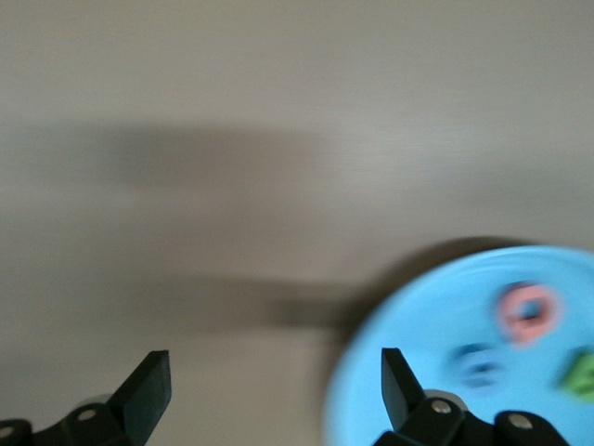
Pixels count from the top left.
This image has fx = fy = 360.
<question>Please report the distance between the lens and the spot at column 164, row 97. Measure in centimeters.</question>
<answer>~18.8 centimeters</answer>
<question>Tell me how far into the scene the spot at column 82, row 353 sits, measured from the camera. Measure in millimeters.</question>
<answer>~212 millimeters</answer>
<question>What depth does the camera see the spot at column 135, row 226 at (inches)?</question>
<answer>~7.9 inches</answer>
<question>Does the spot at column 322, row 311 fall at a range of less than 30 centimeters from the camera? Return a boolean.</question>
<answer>true</answer>
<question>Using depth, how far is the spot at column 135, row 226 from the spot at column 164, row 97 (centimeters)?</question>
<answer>~7.2 centimeters</answer>
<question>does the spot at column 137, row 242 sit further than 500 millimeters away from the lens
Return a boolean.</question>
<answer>false</answer>
